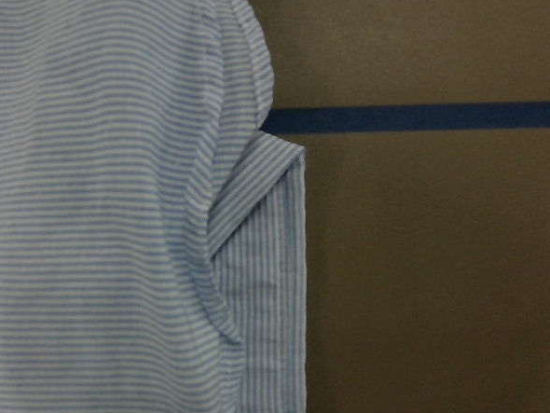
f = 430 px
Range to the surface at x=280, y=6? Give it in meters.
Around 0.164 meters.
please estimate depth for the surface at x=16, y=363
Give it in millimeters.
139 millimeters, roughly.
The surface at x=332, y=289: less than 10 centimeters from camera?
no
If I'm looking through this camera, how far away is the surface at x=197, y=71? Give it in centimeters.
Roughly 14.6 centimeters from the viewpoint.
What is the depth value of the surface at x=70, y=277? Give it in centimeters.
Maybe 14.0 centimeters.
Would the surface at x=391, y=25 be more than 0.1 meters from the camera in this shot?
yes
